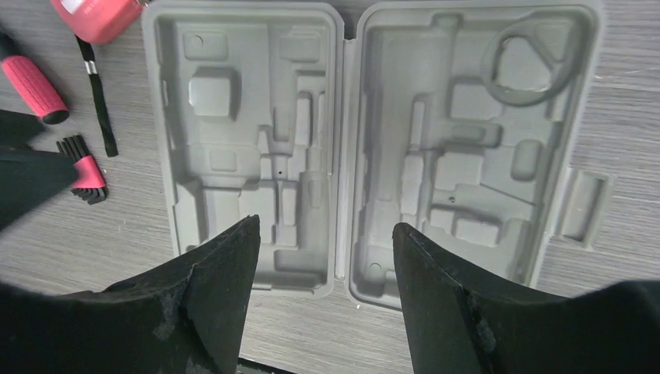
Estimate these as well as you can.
can u tell if the screwdriver is left or right of gripper
Reply in plain English.

I'm going with left.

how far till the fingertips are even with the screwdriver
Reply in plain English.

The screwdriver is 14.3 centimetres ahead.

